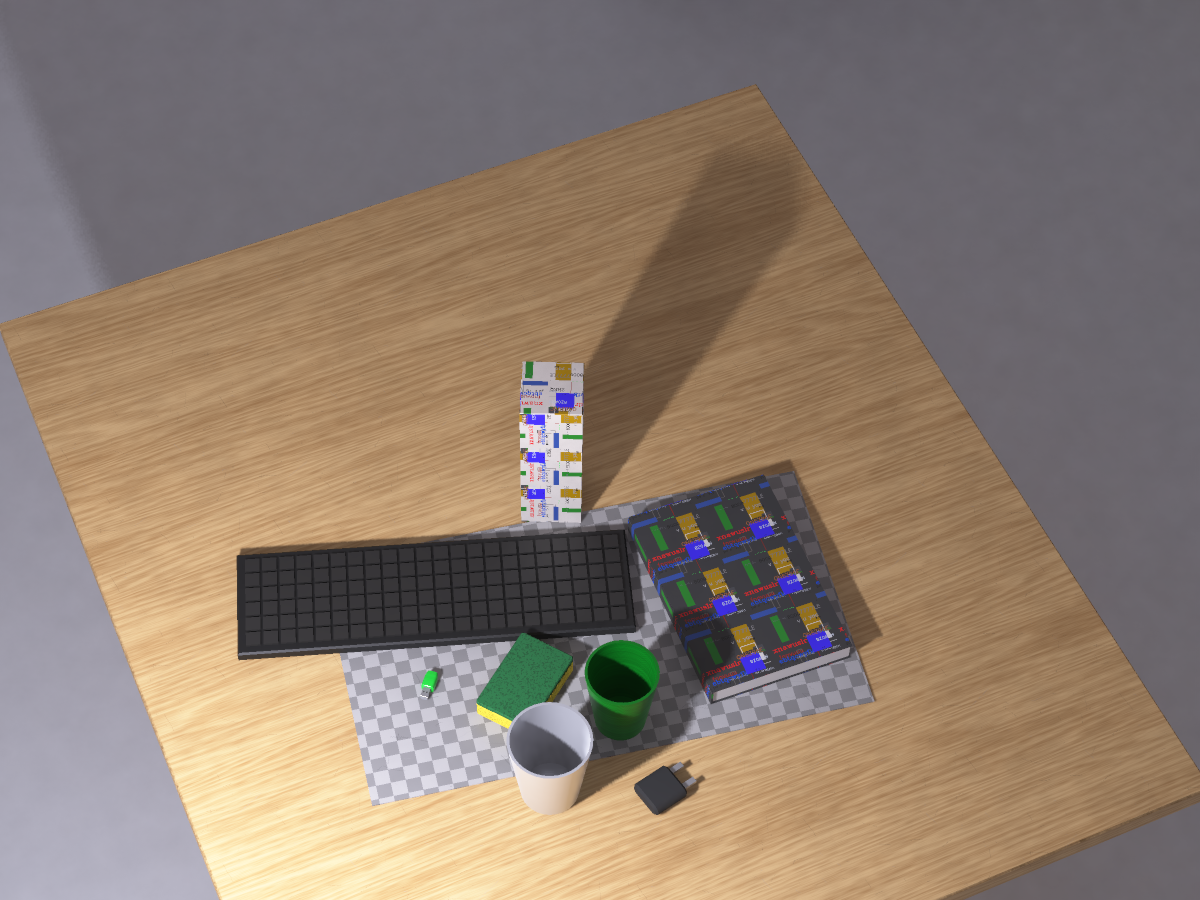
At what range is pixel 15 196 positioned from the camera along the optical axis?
403.2 cm

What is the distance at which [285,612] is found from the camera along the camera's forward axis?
279.2 centimetres

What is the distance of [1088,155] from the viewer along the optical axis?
162.11 inches

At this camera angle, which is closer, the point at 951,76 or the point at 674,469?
the point at 674,469

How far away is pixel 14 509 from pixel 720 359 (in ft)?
3.950

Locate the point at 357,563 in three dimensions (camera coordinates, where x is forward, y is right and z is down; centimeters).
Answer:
(283.1, -26.9, 12.6)

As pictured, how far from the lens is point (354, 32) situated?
4.252 m

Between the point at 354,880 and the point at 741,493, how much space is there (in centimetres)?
62.5

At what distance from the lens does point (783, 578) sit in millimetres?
2819

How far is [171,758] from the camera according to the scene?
2707mm

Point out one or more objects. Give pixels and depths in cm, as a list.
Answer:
- charger (662,788): 267.7 cm
- plug (428,684): 274.8 cm

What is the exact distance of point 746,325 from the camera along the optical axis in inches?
120.40

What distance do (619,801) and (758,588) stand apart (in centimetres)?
29.4

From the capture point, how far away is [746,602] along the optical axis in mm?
2800

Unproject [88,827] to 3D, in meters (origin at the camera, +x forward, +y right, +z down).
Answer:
(3.394, -0.680, 0.502)

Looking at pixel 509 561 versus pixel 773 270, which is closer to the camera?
pixel 509 561

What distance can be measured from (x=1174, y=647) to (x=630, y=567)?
1072 millimetres

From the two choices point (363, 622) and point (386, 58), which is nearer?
point (363, 622)
